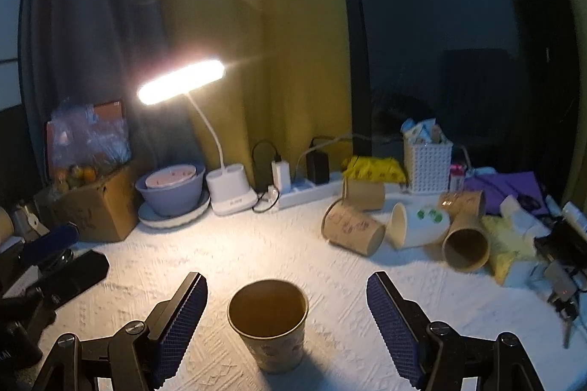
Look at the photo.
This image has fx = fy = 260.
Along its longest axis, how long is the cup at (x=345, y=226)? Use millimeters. It comes to about 97 millimeters.
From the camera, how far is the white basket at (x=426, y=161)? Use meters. That's 0.496 meters.
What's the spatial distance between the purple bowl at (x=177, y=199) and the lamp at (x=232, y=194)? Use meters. Looks like 0.125 meters.
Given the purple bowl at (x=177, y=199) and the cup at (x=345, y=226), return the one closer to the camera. That's the cup.
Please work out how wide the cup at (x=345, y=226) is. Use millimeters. Best guess: 58 millimeters.
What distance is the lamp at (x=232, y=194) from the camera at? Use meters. 0.585 meters.
